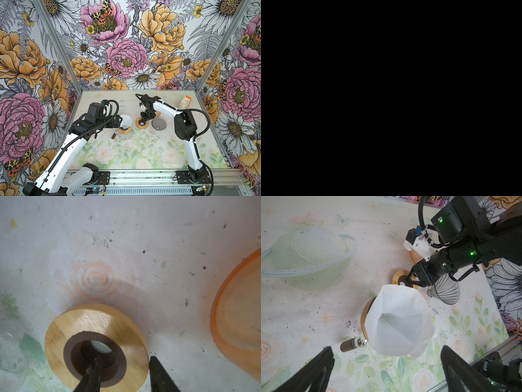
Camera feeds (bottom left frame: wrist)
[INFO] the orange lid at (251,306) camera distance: 10 centimeters
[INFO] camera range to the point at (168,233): 9 centimeters
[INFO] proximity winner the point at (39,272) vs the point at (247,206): the point at (247,206)
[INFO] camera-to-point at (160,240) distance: 9 centimeters
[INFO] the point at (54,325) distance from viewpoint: 9 centimeters
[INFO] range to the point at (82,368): 10 centimeters
